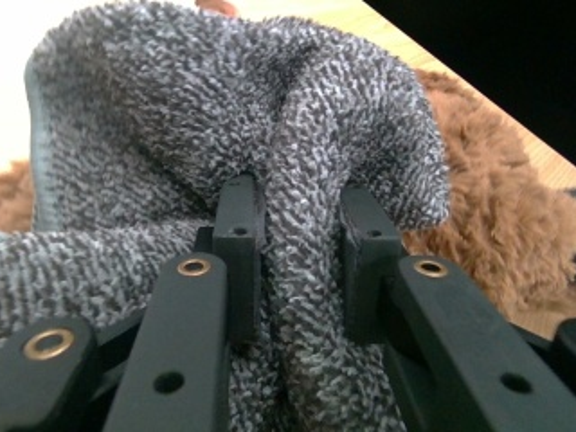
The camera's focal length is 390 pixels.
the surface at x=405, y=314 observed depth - 71 millimeters.
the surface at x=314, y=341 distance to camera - 83 millimeters.
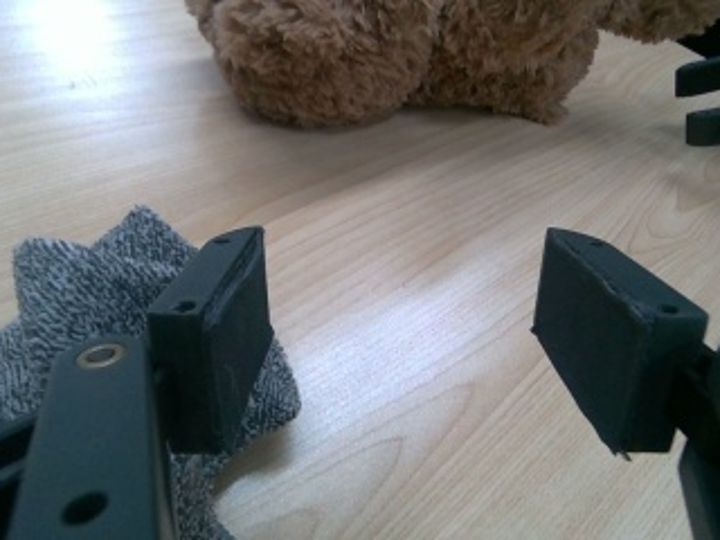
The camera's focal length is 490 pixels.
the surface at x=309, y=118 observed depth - 275 millimeters.
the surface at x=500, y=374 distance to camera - 206 millimeters.
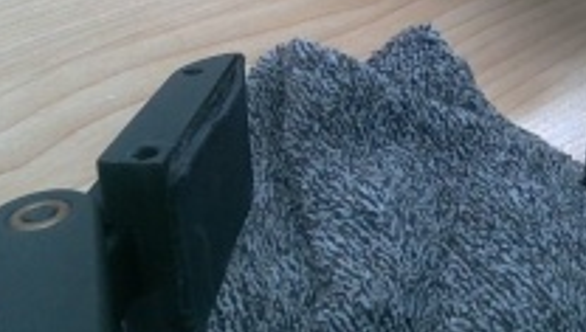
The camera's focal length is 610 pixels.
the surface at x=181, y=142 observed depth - 80 millimeters.
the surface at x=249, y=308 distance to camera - 140 millimeters.
